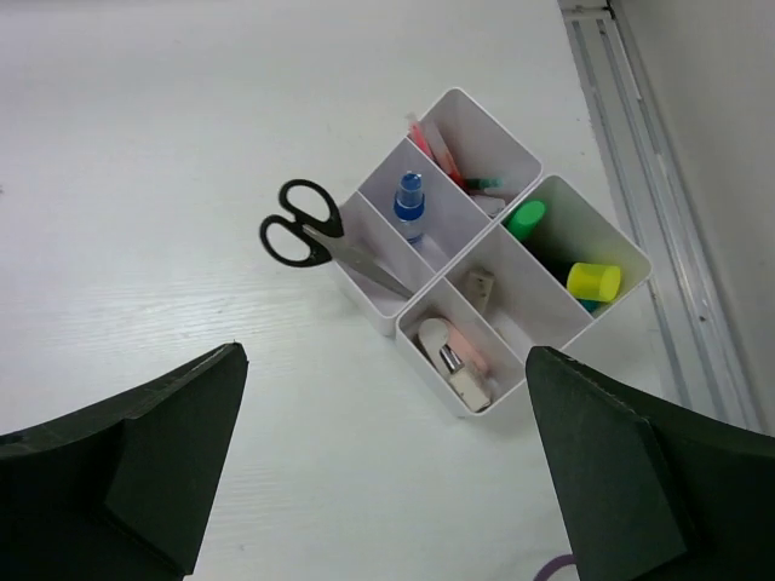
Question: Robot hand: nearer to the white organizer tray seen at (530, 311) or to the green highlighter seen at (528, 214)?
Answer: The green highlighter

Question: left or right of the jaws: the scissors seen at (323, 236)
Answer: Left

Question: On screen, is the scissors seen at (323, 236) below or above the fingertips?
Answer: Above

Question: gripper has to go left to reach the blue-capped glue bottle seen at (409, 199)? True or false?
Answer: False

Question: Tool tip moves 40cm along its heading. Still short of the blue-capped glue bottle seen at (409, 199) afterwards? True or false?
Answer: False

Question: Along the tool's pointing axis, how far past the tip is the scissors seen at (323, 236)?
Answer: 18.6cm

